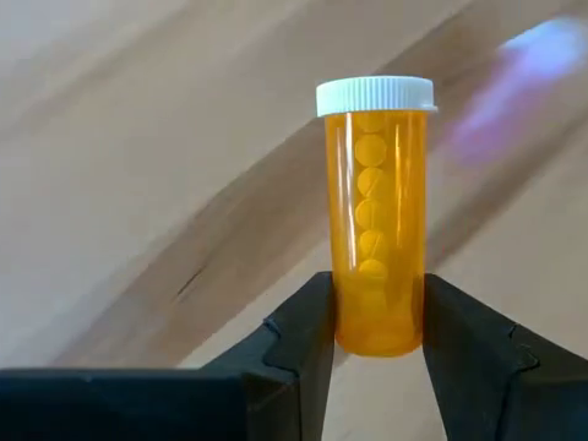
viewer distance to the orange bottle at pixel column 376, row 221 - 9.1 cm
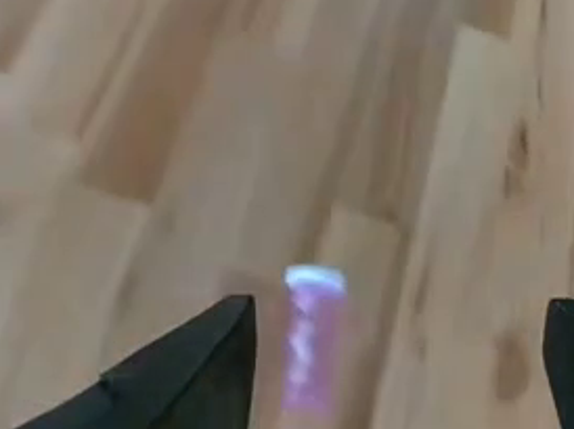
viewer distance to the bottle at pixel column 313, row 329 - 32.6 cm
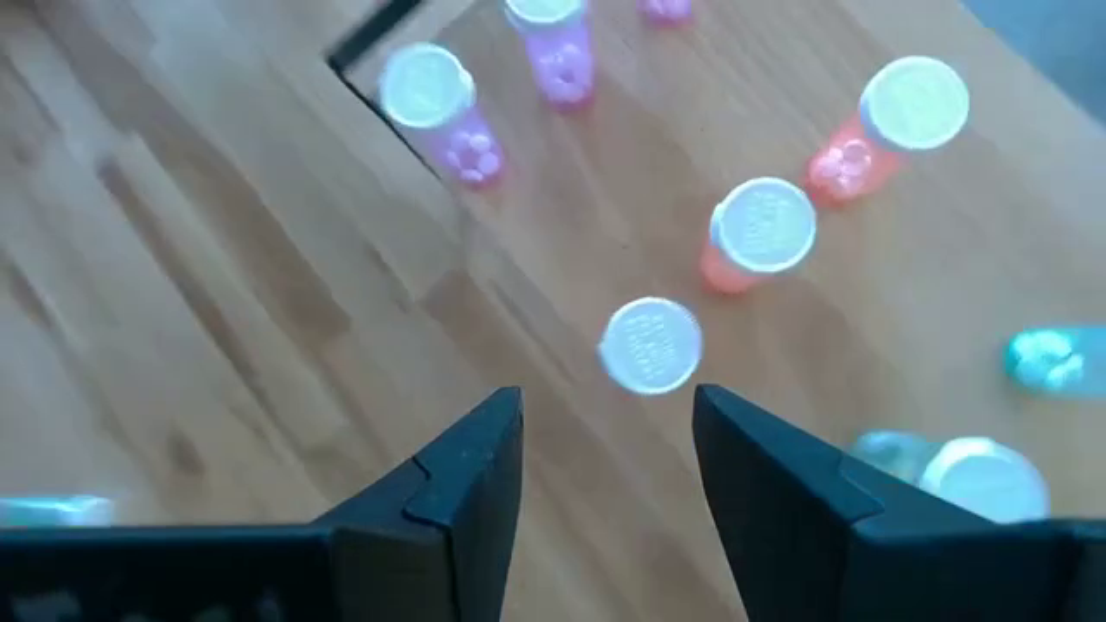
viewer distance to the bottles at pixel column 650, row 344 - 15.2 cm
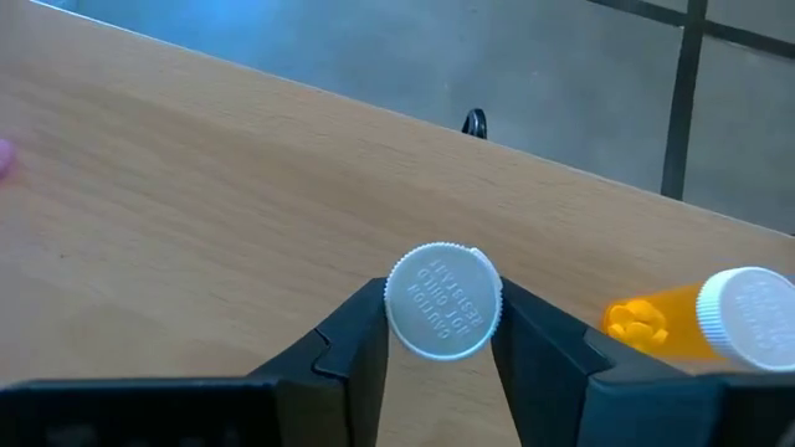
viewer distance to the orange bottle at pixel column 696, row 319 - 11.1 cm
